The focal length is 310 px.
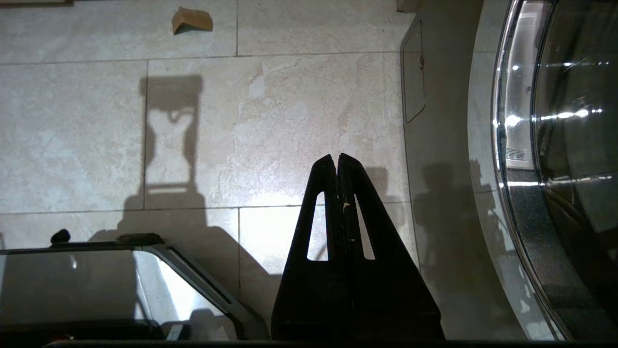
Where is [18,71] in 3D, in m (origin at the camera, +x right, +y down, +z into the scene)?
(-0.646, -0.227, 0.685)

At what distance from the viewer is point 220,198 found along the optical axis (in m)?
0.660

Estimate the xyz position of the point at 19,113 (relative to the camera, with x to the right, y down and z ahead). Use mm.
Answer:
(-637, -134, 677)

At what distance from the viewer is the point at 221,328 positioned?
0.400 metres

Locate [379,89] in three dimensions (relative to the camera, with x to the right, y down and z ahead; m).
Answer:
(0.149, -0.185, 0.679)

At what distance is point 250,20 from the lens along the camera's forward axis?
2.281 ft

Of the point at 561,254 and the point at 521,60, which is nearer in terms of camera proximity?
the point at 561,254

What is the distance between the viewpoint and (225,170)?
666mm

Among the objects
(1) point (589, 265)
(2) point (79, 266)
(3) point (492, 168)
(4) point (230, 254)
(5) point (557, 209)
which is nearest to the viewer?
(1) point (589, 265)

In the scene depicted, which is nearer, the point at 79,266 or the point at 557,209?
the point at 557,209

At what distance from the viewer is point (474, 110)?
35.3 centimetres

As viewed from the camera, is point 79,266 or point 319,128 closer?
point 79,266

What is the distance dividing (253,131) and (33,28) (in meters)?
0.551

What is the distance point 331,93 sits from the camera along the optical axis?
0.680m

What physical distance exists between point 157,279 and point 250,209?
27.7 cm

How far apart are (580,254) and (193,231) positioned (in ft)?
2.026

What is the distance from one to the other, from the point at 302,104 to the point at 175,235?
38.5 centimetres

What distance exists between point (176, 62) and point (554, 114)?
0.686 metres

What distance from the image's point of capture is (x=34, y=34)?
2.273ft

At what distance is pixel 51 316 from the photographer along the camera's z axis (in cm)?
39.4

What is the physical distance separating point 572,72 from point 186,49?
2.241ft

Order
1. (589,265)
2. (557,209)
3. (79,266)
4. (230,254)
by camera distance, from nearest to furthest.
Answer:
(589,265), (557,209), (79,266), (230,254)

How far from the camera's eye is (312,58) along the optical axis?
2.254 ft
